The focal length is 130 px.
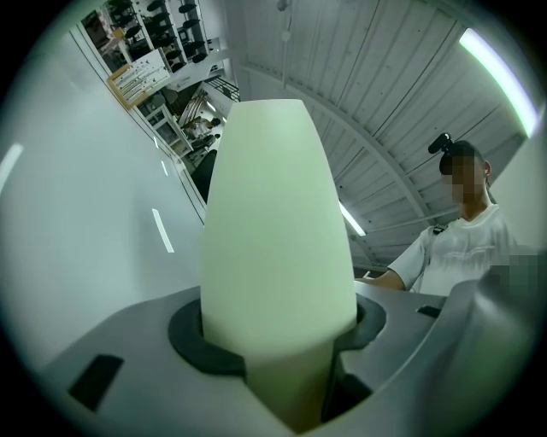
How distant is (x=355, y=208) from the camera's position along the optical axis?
8.922ft

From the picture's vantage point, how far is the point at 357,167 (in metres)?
2.035

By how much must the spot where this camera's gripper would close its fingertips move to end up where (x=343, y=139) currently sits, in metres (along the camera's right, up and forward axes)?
(1.175, 1.359, 1.796)

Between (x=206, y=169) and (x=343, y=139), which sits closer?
(x=206, y=169)

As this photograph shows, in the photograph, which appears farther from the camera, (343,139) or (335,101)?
(343,139)

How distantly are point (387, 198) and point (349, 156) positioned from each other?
101.6 centimetres

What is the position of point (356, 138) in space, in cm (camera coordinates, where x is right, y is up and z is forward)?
(118.3, 109.9, 152.4)

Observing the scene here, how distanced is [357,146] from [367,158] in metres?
0.250

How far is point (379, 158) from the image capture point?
4.662 ft

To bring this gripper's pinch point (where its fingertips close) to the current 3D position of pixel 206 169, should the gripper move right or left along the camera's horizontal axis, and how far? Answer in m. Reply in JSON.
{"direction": "left", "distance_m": 0.691}

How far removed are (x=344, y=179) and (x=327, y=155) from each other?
2.037 feet

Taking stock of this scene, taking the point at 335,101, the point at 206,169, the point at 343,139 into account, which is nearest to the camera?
the point at 206,169

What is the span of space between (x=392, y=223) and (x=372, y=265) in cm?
162.7

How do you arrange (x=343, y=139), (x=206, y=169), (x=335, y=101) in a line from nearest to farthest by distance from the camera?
(x=206, y=169), (x=335, y=101), (x=343, y=139)

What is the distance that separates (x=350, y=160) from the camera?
2.071m

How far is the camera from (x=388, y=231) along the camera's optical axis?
218.1 cm

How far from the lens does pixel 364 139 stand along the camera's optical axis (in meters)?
1.434

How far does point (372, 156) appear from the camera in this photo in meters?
1.659

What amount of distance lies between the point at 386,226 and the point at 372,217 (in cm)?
36.5

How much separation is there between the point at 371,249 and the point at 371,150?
272.8 centimetres

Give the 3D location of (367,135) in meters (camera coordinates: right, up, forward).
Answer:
(1.316, 1.136, 1.441)

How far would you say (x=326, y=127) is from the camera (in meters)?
1.999

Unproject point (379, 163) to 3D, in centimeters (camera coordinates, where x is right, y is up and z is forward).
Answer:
(163.9, 80.1, 161.2)

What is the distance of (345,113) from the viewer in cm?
152.6

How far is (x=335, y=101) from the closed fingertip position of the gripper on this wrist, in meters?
2.460
